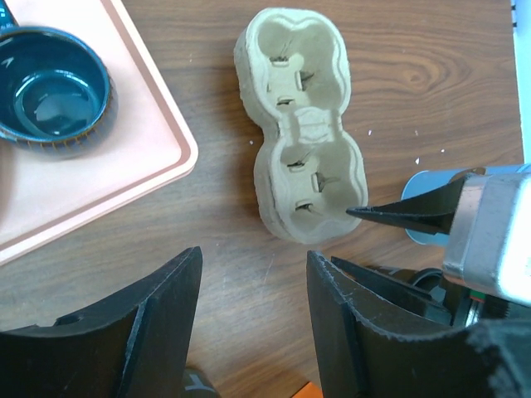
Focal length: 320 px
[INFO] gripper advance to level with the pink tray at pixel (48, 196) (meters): 0.098
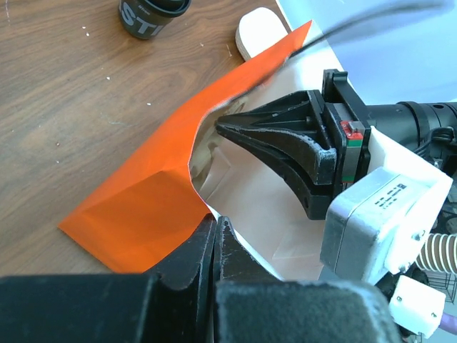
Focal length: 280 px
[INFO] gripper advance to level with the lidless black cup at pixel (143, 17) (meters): 0.324
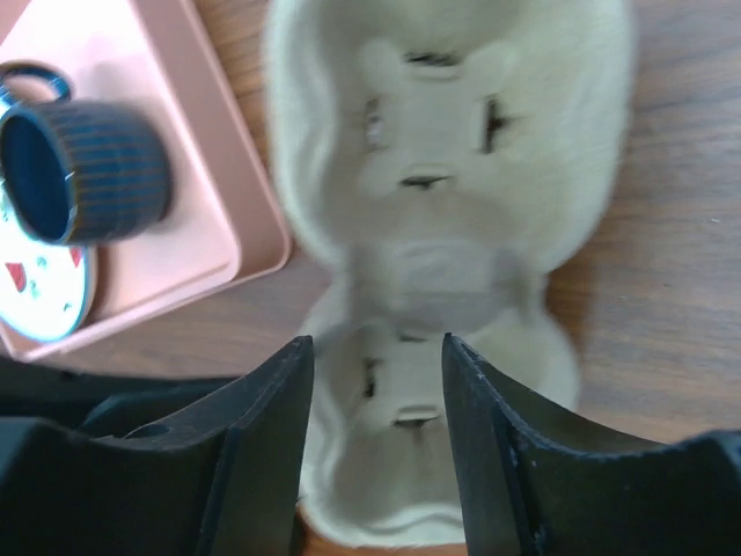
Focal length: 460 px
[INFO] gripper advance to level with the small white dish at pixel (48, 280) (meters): 0.160
